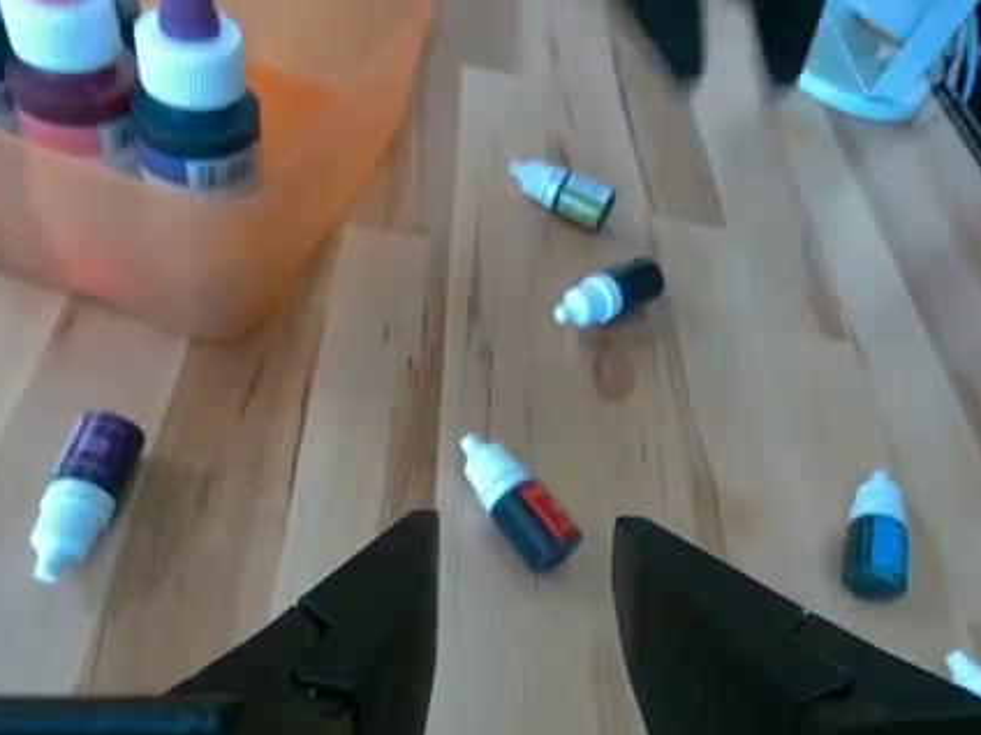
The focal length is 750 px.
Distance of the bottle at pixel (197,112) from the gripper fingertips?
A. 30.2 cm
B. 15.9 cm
B.
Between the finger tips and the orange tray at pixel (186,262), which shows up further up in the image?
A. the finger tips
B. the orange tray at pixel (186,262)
B.
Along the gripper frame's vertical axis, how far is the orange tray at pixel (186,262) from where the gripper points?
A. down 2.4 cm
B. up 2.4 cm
B.
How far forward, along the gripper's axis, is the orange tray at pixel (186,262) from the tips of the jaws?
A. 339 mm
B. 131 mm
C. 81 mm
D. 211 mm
B.
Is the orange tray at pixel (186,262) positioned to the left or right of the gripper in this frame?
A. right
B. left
B.
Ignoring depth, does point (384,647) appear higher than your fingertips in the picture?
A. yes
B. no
B.
